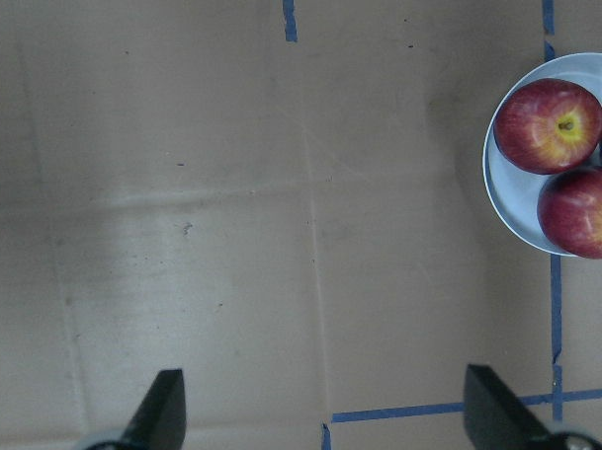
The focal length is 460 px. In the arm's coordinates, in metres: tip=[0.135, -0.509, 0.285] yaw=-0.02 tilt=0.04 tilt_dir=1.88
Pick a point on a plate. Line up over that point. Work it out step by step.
Plate: at (507, 207)
Where the gripper would land: (305, 256)
Offset right in the picture ~ 0.189 m
Offset up in the picture ~ 0.044 m
Picture right, in the arm's axes = (cos(yaw), sin(yaw)) = (cos(-0.02), sin(-0.02)) = (1.000, -0.020)
Picture up, in the arm's axes = (-sin(yaw), cos(yaw)) = (0.020, 1.000)
Move = offset right * picture right + offset up * picture up = 0.189 * (1.000, -0.020) + 0.044 * (0.020, 1.000) = (0.190, 0.040) m
Target = tip + move = (0.135, -0.509) + (0.190, 0.040) = (0.325, -0.469) m
Length of the move = sqrt(0.190**2 + 0.040**2) = 0.194 m
Lined up to begin with (within 0.02 m)? 0.194 >= 0.02, so no
